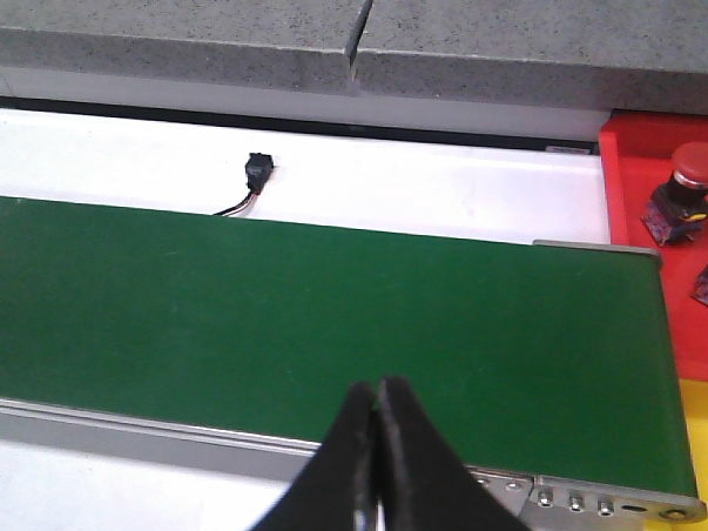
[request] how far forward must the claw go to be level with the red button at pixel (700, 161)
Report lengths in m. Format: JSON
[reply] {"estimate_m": 0.302}
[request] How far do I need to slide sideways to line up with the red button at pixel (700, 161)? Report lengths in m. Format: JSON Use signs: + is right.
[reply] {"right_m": 0.218}
